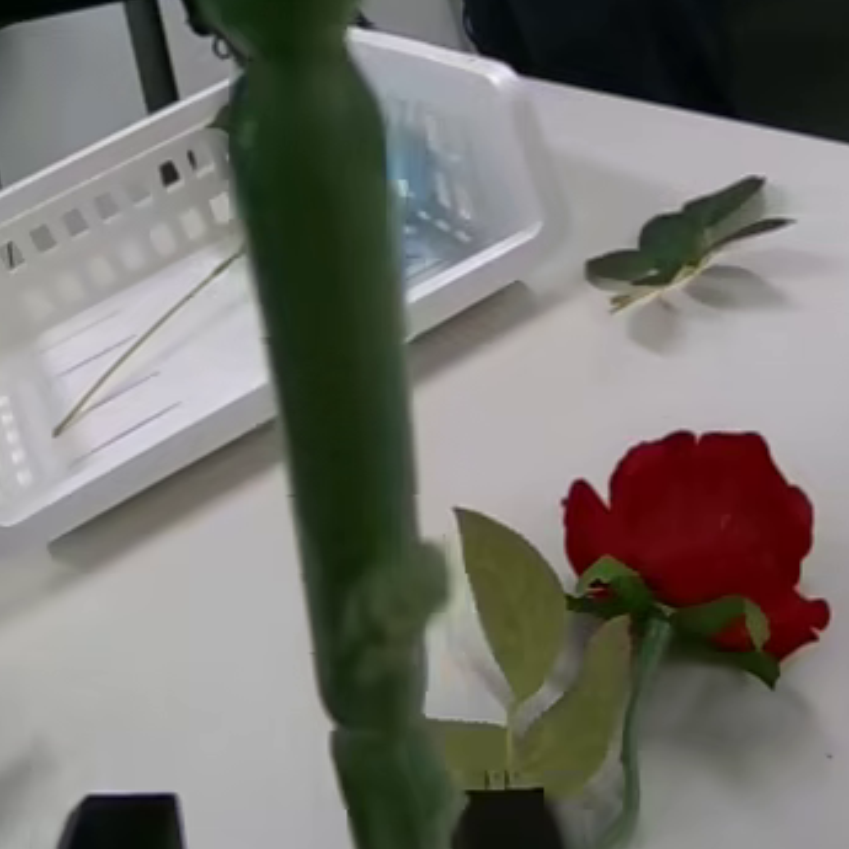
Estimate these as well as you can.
[request] Let me know the length of the big leaf at (522, 609). Give it in centimeters. Just the number.
[reply] 5.5
[request] the depth at the big leaf at (522, 609)? Give it in centimeters. Just the number.
[reply] 33.1
[request] What's the depth to the stem at (653, 641)? Give it in centimeters. Just the number.
[reply] 31.3
